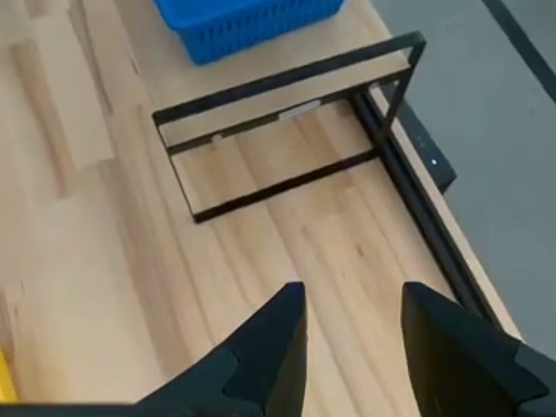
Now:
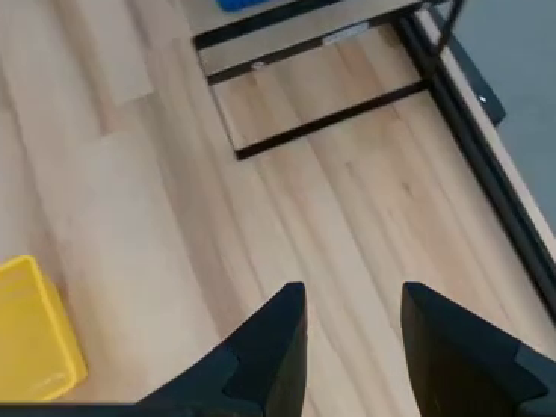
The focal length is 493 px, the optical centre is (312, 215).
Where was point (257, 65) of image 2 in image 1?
[216, 138]
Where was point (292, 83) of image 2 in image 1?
[250, 150]
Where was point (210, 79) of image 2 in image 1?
[170, 150]
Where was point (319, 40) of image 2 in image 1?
[275, 115]
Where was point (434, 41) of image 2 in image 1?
[384, 113]
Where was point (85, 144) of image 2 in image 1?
[42, 206]
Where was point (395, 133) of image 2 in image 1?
[348, 199]
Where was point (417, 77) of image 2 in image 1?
[369, 146]
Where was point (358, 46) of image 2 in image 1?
[313, 116]
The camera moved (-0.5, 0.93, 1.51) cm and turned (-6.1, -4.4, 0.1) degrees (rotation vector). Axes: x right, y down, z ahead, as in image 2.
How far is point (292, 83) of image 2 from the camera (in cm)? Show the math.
Match in image 1: (250, 150)
Lens distortion: small
Without the rotation = (250, 150) rotated by (6.1, 4.4, -0.1) degrees = (287, 96)
Parallax in y = 96 - 83 = 13 px
Pixels from centre = 96 - 215 = -119 px
Depth = (focal length * move down - pixels from centre * move ahead) / parallax = (493 * 0.93 - (-119) * 1.51) / 13 = (458.49 - (-179.69)) / 13 = 638.18 / 13 = 49.1 cm
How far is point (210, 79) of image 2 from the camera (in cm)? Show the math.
Match in image 1: (170, 150)
Lens distortion: small
Without the rotation = (170, 150) rotated by (6.1, 4.4, -0.1) degrees = (208, 98)
Parallax in y = 98 - 79 = 19 px
Pixels from centre = 98 - 215 = -117 px
Depth = (focal length * move down - pixels from centre * move ahead) / parallax = (493 * 0.93 - (-117) * 1.51) / 19 = (458.49 - (-176.67)) / 19 = 635.16 / 19 = 33.4 cm
